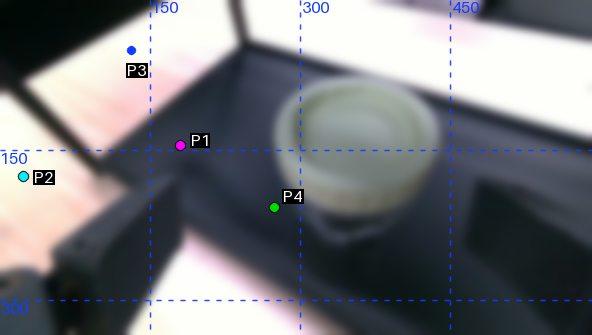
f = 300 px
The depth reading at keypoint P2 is 25.6 cm.
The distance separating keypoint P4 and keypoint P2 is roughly 22.3 cm.
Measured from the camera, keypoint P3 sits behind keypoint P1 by 11.6 cm.
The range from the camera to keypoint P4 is 20.9 cm.
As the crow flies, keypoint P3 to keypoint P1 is 19.9 cm.
